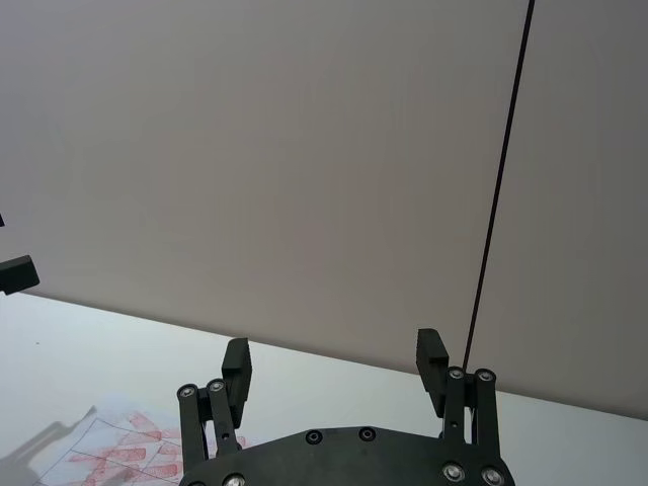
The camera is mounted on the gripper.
When you look at this picture and think about how far things are from the camera, which would you say is nearer, pixel (x=191, y=413) or pixel (x=75, y=190)?
Pixel (x=191, y=413)
When you look at this picture and think about how far things are from the camera, which would you say is nearer, pixel (x=484, y=23) or pixel (x=28, y=318)?
Pixel (x=484, y=23)
When you look at this picture and think about how far things are from the camera, which would you say is nearer, pixel (x=381, y=359) or pixel (x=424, y=133)?
Pixel (x=424, y=133)
100 cm — is pixel (x=525, y=401) closer than that to the camera? Write 1 for yes and 0 for no.
1
Measure the straight-line distance from pixel (x=525, y=401) to pixel (x=381, y=359). A rough figure will do.
~15 cm
how far is it pixel (x=484, y=23) to pixel (x=191, y=413)
A rough figure will do.
~34 cm
How far is pixel (x=424, y=133) located from pixel (x=75, y=190)? A rough figure will do.
~44 cm
